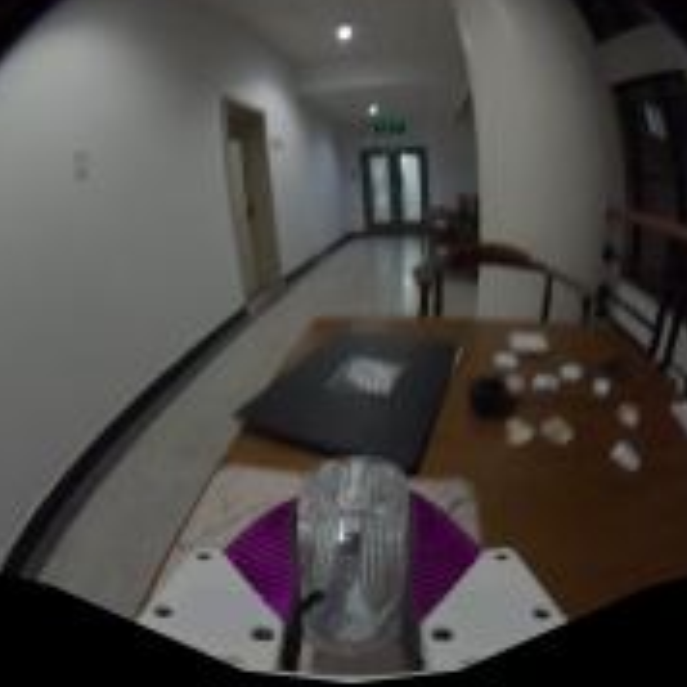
**Question:** Pixel (499, 302) closer than 400 cm to the lens? Answer yes or no.
**Answer:** Yes.

**Question:** What distance is there between pixel (113, 245) and pixel (310, 295)? Measure in centimeters. Use a full sentence.
**Answer:** Measured in 3D, the distance from pixel (113, 245) to pixel (310, 295) is 226 cm.

**Question:** Tell me the distance between the camera and pixel (515, 125). Measure in centimeters. Use a full sentence.
**Answer:** Pixel (515, 125) lies at roughly 118 cm from the camera.

**Question:** Estimate the camera's range to pixel (113, 245). Measure in centimeters. Use a full sentence.
**Answer:** Seen from the camera, pixel (113, 245) lies at a depth of 144 cm.

**Question:** What is the distance between the camera and pixel (549, 125)? Measure in centimeters. Use a full sentence.
**Answer:** The camera sees pixel (549, 125) at a depth of 103 cm.

